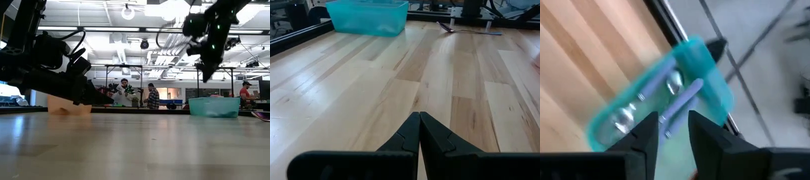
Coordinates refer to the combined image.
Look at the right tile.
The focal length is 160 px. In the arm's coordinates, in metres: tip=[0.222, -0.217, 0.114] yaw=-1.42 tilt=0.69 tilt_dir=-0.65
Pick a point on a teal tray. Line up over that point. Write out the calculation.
Teal tray: at (705, 65)
Where the gripper would land: (617, 111)
Offset right in the image ~ 0.108 m
Offset up in the image ~ 0.066 m
Image right, in the arm's axes = (cos(yaw), sin(yaw)) = (cos(-1.42), sin(-1.42)) = (0.150, -0.989)
Image up, in the arm's axes = (-sin(yaw), cos(yaw)) = (0.989, 0.150)
Move = offset right * image right + offset up * image up = 0.108 * (0.150, -0.989) + 0.066 * (0.989, 0.150) = (0.081, -0.097) m
Target = tip + move = (0.222, -0.217) + (0.081, -0.097) = (0.303, -0.314) m
Distance to move = sqrt(0.081**2 + (-0.097)**2) = 0.126 m
Lined up already (within 0.02 m)? 0.126 >= 0.02, so no
